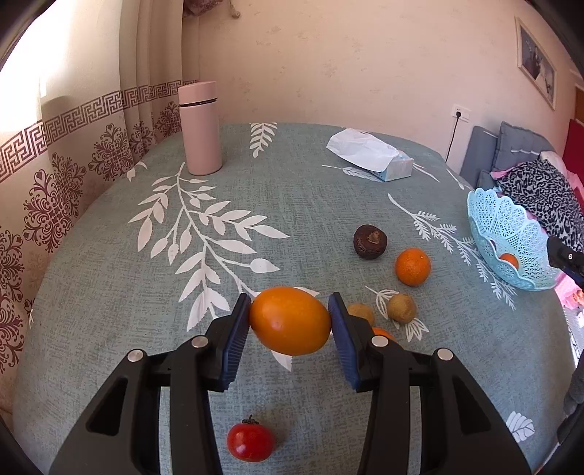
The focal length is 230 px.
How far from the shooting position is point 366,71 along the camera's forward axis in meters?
0.843

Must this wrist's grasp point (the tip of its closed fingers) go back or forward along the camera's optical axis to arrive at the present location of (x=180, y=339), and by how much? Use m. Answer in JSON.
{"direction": "forward", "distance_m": 0.024}

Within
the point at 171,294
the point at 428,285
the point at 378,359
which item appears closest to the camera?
the point at 378,359

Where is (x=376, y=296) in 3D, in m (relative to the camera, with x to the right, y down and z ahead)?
(0.084, 0.053, 0.201)

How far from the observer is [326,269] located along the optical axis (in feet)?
0.733

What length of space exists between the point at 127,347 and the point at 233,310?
128 mm

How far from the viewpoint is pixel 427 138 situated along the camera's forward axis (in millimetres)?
1092

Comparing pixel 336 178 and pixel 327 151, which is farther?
pixel 327 151

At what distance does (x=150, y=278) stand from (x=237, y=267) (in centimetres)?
9.3

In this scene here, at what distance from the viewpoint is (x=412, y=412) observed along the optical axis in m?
0.114

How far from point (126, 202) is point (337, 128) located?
497 mm

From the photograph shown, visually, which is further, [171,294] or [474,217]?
[474,217]

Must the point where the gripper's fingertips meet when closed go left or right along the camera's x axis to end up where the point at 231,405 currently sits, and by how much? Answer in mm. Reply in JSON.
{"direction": "left", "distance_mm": 40}

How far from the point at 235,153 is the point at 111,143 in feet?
0.963

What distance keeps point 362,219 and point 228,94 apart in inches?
38.42

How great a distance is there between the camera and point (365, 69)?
83.8 centimetres

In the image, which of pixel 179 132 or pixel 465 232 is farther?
pixel 179 132

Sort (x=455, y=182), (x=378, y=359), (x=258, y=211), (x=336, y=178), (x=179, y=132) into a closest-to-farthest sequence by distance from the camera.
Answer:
1. (x=378, y=359)
2. (x=258, y=211)
3. (x=336, y=178)
4. (x=455, y=182)
5. (x=179, y=132)

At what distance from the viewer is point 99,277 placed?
0.575 ft

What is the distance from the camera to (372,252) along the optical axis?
0.743ft

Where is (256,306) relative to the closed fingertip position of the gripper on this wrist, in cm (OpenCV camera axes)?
(-1.7, -0.2, -2.0)

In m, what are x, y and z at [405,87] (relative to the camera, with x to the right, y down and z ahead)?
(0.631, -0.838, 0.889)

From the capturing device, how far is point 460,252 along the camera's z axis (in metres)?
0.251

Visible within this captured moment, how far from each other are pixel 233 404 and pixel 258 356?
1.70 inches

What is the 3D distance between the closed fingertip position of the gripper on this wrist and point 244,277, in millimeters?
89

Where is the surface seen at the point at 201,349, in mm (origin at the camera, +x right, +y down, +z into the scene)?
(-33, 40, 72)

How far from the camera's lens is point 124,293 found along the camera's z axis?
0.174 meters
